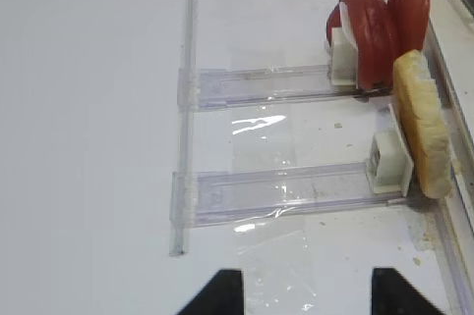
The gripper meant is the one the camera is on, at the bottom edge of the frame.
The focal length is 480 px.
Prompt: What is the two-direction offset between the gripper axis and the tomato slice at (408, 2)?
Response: 7.2 cm to the right and 7.0 cm up.

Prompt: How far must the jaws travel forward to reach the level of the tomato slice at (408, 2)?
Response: 24.6 cm.

